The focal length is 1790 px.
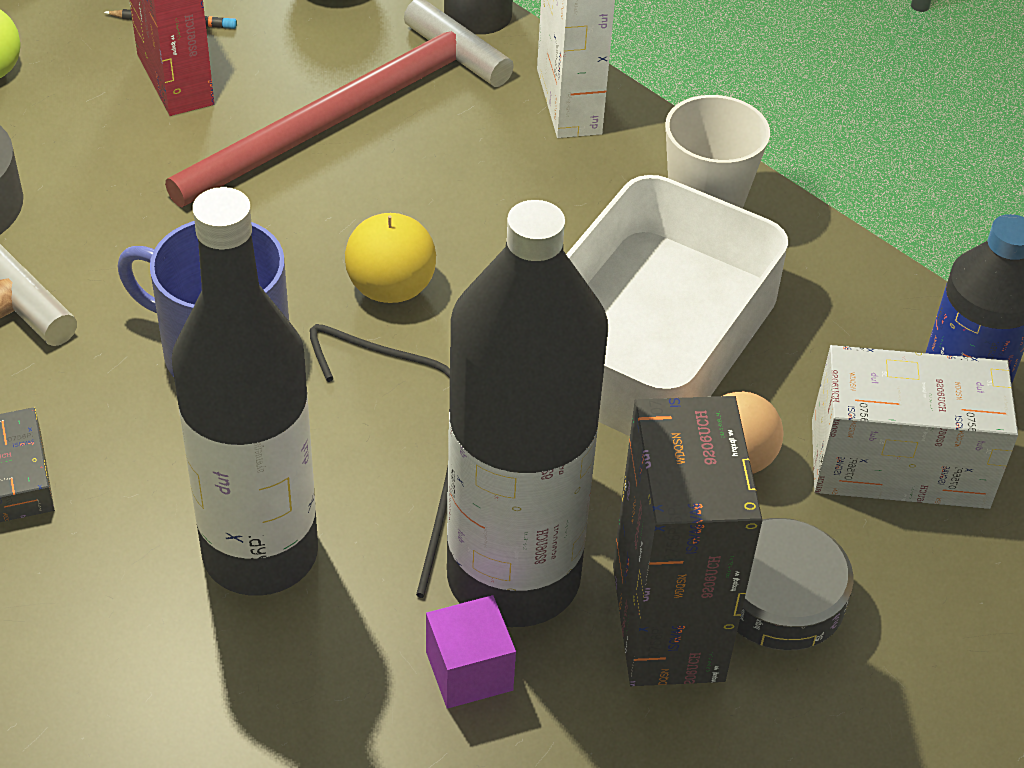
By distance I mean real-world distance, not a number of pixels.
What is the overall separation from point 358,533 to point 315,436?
0.295 feet

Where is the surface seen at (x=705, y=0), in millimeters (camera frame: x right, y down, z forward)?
(286, -566, 2635)

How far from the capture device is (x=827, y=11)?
8.622ft

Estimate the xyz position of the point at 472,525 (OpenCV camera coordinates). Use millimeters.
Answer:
(-24, 85, 1074)

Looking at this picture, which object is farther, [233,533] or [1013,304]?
[1013,304]

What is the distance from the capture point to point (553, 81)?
4.749 feet

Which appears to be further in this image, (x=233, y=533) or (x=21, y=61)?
(x=21, y=61)

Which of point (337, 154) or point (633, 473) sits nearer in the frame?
point (633, 473)

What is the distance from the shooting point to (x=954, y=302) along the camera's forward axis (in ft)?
3.976

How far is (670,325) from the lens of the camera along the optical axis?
4.317 ft

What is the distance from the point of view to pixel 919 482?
3.935 ft

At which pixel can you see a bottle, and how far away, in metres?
(985,299), 1.192 metres

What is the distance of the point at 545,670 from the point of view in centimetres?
111.5

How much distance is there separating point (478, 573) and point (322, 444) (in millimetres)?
184

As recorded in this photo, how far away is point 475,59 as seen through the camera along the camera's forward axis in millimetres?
1491

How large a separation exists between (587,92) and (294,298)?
29.7 centimetres

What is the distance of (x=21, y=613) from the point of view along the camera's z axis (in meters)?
1.129

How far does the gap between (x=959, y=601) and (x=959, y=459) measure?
9.3 centimetres
